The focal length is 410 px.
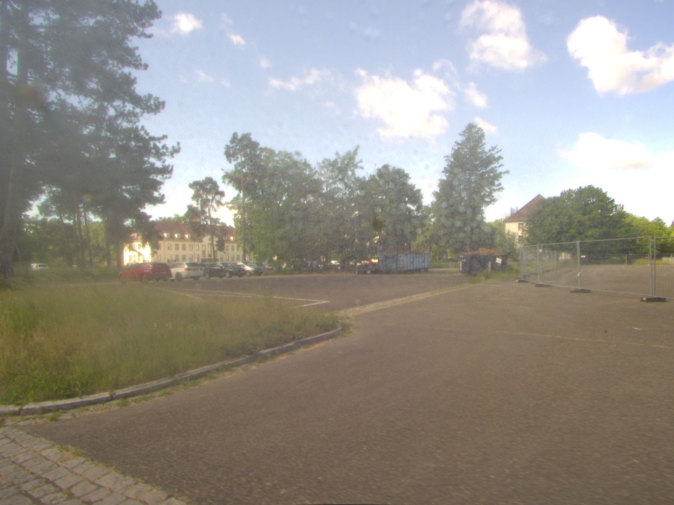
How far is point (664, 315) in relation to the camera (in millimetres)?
10076

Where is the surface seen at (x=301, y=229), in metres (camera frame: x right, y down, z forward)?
(-3.00, -1.86, 35.09)

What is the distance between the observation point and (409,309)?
40.6 feet

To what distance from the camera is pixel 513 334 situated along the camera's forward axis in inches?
311

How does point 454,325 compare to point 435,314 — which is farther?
point 435,314

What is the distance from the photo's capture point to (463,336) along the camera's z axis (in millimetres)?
7889

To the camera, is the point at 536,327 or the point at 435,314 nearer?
the point at 536,327

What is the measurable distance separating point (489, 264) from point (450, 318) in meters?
21.7

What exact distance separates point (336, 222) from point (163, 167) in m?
13.9

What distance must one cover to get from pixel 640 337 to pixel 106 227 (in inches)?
3085

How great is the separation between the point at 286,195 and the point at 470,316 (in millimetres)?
29474

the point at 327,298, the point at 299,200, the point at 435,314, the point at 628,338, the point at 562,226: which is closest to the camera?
the point at 628,338

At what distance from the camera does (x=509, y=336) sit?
25.3 ft

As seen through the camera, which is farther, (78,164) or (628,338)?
(78,164)

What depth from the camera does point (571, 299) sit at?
1407 cm

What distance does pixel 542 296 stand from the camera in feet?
50.9

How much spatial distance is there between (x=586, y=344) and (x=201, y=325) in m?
6.59

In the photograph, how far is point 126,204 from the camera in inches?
1004

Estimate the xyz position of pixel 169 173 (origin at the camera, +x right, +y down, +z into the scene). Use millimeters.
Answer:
(-10041, -4544, 25057)

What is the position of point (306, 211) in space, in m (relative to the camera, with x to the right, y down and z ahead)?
(-2.70, -3.54, 37.38)

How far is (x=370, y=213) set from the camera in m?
33.8

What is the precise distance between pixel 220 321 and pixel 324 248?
28486mm

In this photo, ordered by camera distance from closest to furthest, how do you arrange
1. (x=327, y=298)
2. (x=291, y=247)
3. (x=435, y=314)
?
1. (x=435, y=314)
2. (x=327, y=298)
3. (x=291, y=247)
